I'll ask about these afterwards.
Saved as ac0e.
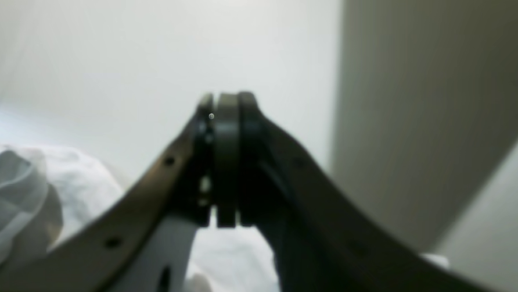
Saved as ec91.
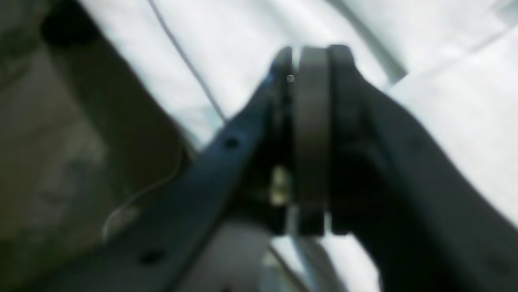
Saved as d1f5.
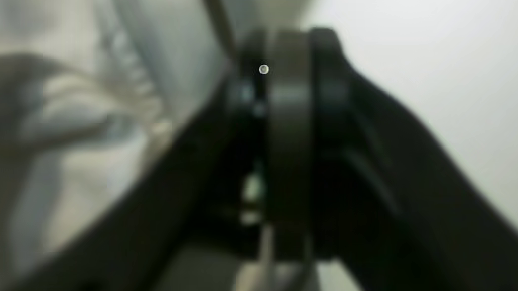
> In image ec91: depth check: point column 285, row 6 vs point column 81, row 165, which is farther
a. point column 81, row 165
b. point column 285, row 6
a
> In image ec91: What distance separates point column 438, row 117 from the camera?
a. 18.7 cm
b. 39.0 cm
a
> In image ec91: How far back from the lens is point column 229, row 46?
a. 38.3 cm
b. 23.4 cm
b
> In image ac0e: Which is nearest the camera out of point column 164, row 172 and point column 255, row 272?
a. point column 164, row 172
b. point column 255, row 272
a
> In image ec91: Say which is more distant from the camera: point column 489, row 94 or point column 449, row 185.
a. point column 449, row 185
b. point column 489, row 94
b
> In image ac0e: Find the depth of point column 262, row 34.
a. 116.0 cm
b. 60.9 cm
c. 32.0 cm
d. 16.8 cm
c
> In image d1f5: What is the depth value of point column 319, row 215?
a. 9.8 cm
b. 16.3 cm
a
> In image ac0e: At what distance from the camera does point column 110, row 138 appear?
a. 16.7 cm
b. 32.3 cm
b
